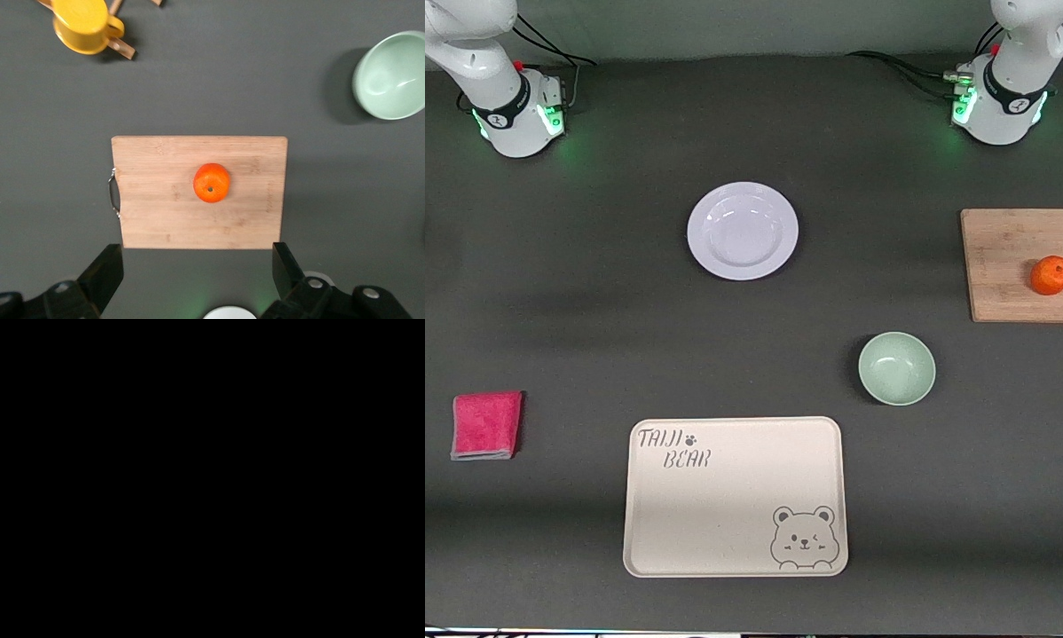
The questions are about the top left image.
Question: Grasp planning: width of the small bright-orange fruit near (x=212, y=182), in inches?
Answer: Looks like 2.6 in.

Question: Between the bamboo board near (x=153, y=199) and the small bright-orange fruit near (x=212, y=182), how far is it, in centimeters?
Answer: 14.5 cm or so.

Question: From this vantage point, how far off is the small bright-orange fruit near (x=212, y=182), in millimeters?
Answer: Somewhere near 446 mm.

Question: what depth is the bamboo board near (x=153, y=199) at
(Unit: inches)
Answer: 20.4 in, roughly.

